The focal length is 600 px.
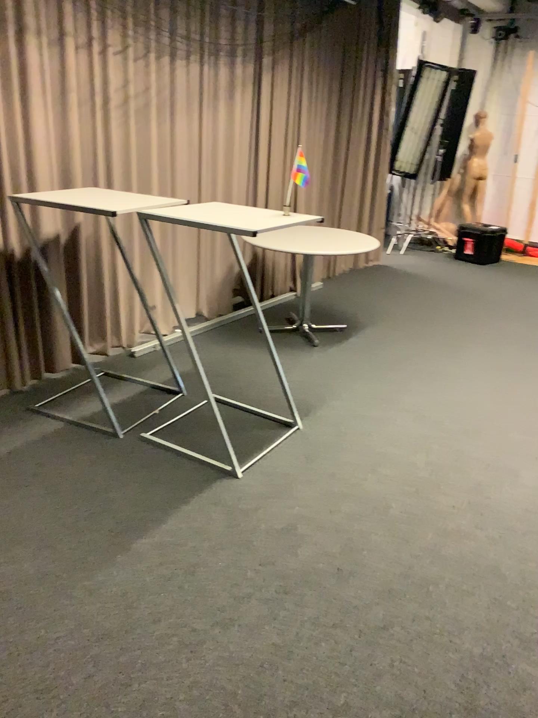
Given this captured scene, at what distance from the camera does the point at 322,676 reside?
5.66 ft

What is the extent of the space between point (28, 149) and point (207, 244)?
1.75m

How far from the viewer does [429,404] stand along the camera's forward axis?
11.5 feet

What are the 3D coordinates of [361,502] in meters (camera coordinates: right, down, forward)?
(0.40, 0.64, 2.54)

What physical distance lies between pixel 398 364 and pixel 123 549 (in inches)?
95.6

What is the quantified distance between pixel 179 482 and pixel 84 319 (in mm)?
1502

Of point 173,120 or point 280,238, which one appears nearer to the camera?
point 280,238

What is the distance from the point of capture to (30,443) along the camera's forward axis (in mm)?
2816

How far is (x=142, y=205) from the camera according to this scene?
2510 mm

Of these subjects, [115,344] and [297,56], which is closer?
[115,344]

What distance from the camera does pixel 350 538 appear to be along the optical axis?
7.58 feet

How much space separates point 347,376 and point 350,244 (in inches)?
38.8

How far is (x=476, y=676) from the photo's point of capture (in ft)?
5.75

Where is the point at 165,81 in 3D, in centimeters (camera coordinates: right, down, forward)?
(-64, -169, 375)

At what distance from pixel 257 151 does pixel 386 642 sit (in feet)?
12.3

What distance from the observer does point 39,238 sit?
3.20 meters

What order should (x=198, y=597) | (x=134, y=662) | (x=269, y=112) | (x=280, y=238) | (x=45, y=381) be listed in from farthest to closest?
(x=269, y=112) > (x=45, y=381) > (x=280, y=238) > (x=198, y=597) > (x=134, y=662)

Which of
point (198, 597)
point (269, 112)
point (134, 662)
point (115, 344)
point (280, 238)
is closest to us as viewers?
point (134, 662)

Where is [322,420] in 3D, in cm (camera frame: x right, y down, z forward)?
(29, 38, 322)

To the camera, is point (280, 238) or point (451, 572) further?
point (280, 238)

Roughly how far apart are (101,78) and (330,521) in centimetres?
267

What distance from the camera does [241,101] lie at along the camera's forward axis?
4395 mm

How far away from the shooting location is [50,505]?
7.84 feet
